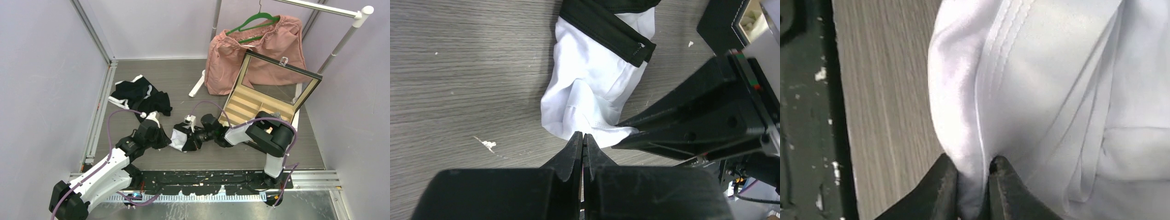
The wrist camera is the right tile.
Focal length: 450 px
Q1. If I'm looking through this camera, how far away is the spot at <811, 130>? Use a full sentence.
A1. The camera sees the spot at <811, 130> at a depth of 24.8 cm.

Q2. Depth ordering question: the spot at <982, 151> in front of the spot at <800, 189> relative to the camera? (yes/no)
A2. yes

Q3. If you measured from the camera, how much farther would the spot at <811, 194> be than the spot at <1083, 16>? Use a full sentence.
A3. The offset in depth of the spot at <811, 194> relative to the spot at <1083, 16> is 11.3 cm.

Q4. Taking 7 cm as the threshold, is the white cloth at <1044, 63> beyond it from the camera? (yes/no)
A4. yes

Q5. Does the spot at <1003, 24> lie farther from the camera than the spot at <916, 71>? (yes/no)
A5. no

